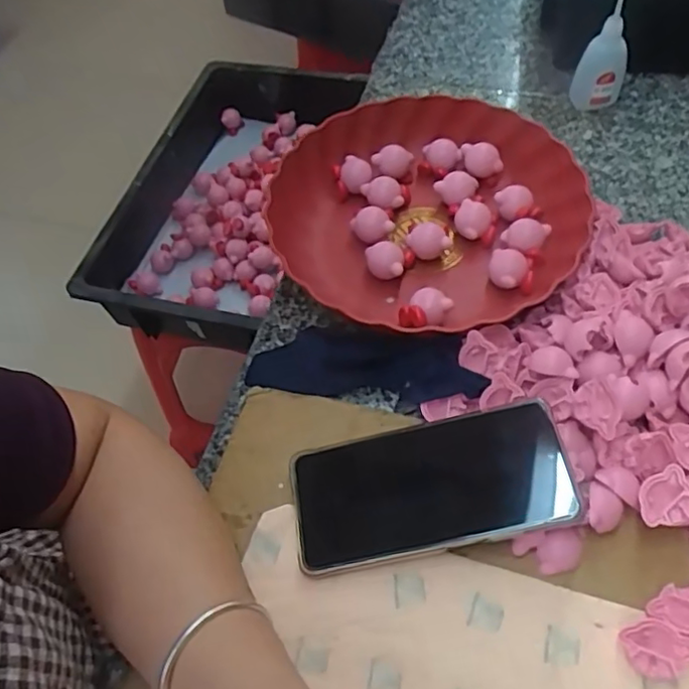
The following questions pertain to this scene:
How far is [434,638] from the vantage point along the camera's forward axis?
0.343 metres

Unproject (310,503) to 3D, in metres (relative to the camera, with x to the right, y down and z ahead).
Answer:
(-0.021, 0.097, 0.381)

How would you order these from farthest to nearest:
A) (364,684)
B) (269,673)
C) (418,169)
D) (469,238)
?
(418,169), (469,238), (364,684), (269,673)

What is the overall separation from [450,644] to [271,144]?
2.407 feet

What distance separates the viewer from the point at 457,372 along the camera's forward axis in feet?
1.329

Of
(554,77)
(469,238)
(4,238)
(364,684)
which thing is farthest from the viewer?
(4,238)

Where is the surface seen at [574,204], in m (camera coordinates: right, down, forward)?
(0.173, -0.105, 0.466)

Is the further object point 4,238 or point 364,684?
point 4,238

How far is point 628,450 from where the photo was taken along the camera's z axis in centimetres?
37.0

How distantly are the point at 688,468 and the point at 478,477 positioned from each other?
0.121 metres

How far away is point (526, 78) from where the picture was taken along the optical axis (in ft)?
1.979

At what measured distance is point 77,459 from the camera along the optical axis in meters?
0.336

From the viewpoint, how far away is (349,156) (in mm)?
518

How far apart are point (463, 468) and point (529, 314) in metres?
0.130

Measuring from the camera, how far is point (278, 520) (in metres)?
0.384

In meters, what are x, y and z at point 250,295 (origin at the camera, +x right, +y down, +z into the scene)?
(-0.115, -0.060, 0.761)

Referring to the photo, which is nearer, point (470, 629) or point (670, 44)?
point (470, 629)

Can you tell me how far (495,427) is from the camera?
377 mm

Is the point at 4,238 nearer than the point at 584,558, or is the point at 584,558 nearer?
the point at 584,558

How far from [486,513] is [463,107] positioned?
13.53 inches

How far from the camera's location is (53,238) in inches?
65.92

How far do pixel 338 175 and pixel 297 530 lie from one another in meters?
0.291

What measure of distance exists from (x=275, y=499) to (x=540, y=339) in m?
0.200
